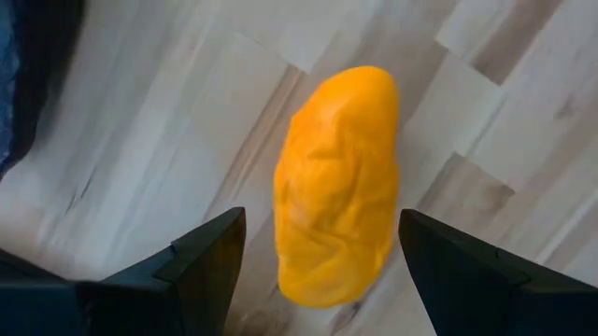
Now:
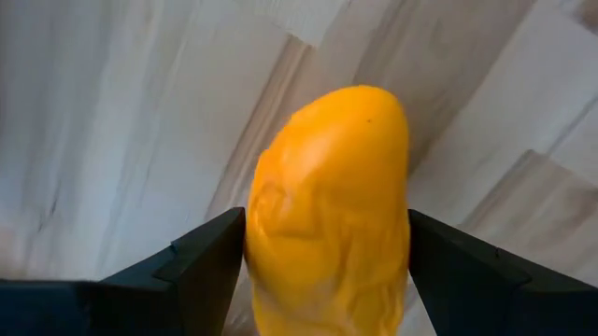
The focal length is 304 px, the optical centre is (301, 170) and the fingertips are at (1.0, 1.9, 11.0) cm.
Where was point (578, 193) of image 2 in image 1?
[492, 188]
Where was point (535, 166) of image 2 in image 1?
[460, 165]
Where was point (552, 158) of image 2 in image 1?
[471, 160]
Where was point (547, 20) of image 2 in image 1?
[455, 66]
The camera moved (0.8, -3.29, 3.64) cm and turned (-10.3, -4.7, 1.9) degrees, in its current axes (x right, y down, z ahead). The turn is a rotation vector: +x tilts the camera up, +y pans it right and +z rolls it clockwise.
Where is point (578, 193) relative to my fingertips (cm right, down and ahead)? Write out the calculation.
Same point in image 1: (492, 188)
Lens distortion: small
Corrected for the turn = (492, 188) rotated by (10.3, 4.7, -1.9) degrees = (530, 125)
Parallax in y = 125 − 193 = -68 px
Pixels from centre = 125 − 170 = -45 px
Depth = (focal length × move down − pixels from centre × move ahead) ÷ parallax = (304 × (-3.29) − (-45) × 3.64) ÷ (-68) = (-1000.16 − (-163.8)) ÷ (-68) = -836.36 ÷ (-68) = 12.3 cm
Right of the camera ≈ 11.4 cm
Down from the camera ≈ 0.9 cm
From the fingertips = (right, down, depth) − fingertips = (11.4, 0.9, 12.3) − (1.0, 1.9, 11.0) = (10.4, -1.0, 1.3) cm
Would the fingertips close on that exact spot? no
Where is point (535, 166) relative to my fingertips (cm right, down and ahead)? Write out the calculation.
Same point in image 1: (460, 165)
Lens distortion: small
Corrected for the turn = (460, 165) rotated by (10.3, 4.7, -1.9) degrees = (496, 102)
Parallax in y = 102 − 166 = -64 px
Pixels from centre = 102 − 170 = -68 px
Depth = (focal length × move down − pixels from centre × move ahead) ÷ parallax = (304 × (-3.29) − (-68) × 3.64) ÷ (-64) = (-1000.16 − (-247.52)) ÷ (-64) = -752.64 ÷ (-64) = 11.8 cm
Right of the camera ≈ 9.3 cm
Down from the camera ≈ -0.2 cm
From the fingertips = (right, down, depth) − fingertips = (9.3, -0.2, 11.8) − (1.0, 1.9, 11.0) = (8.3, -2.1, 0.8) cm
Would the fingertips close on that exact spot? no
